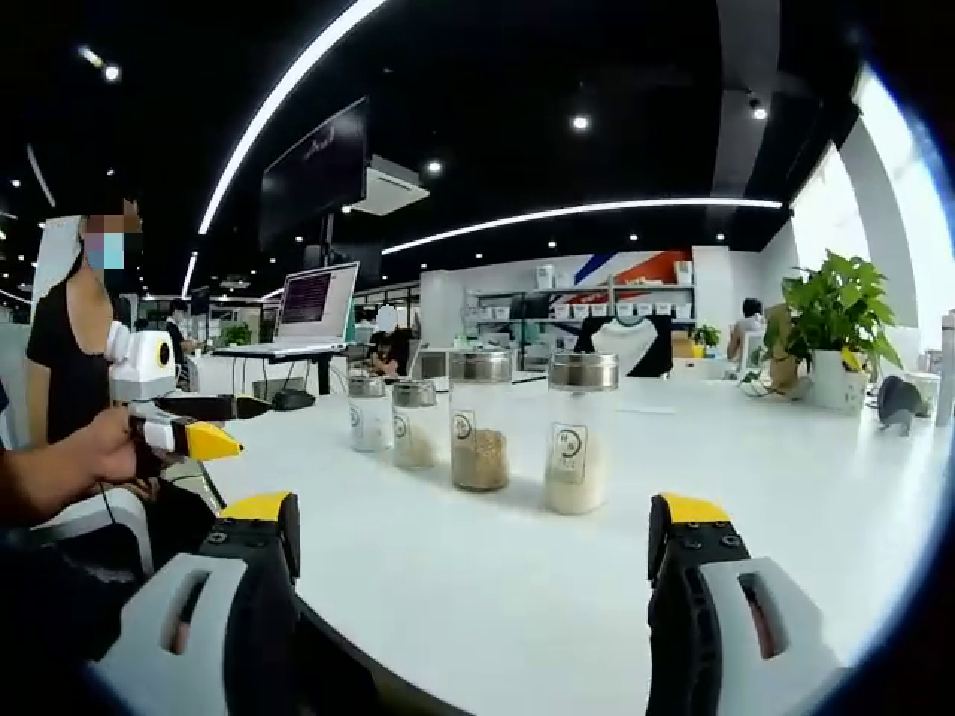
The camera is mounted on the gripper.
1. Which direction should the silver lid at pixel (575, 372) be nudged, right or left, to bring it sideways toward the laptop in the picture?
left
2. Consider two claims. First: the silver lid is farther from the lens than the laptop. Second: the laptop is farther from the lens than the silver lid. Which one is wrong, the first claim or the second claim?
the first claim
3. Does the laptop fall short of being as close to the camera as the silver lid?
yes
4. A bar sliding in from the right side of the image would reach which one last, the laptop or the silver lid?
the laptop
